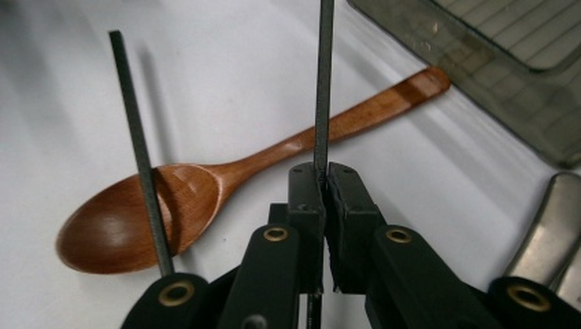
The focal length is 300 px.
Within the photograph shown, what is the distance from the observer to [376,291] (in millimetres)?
68

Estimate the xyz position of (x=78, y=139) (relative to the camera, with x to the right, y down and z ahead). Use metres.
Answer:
(-0.115, -0.014, 0.161)

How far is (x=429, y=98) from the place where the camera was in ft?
0.460

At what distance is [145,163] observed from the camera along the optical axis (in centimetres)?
14.1

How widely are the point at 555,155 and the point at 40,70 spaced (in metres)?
0.280

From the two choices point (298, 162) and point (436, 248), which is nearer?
point (436, 248)

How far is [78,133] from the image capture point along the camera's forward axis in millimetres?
163

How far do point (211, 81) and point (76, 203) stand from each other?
0.303ft

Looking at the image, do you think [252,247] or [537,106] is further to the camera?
[537,106]

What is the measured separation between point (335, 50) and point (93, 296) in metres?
0.167

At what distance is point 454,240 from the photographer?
0.119 metres

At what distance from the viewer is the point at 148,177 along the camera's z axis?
0.132 m

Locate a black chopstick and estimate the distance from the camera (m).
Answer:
(324,82), 0.100 m

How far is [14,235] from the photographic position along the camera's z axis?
14.2 cm

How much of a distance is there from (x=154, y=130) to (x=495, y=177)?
0.540 feet

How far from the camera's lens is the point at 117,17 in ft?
0.652

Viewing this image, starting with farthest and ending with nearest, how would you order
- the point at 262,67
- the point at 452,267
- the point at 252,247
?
1. the point at 262,67
2. the point at 452,267
3. the point at 252,247

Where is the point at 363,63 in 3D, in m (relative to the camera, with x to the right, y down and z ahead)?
(0.039, -0.054, 0.159)
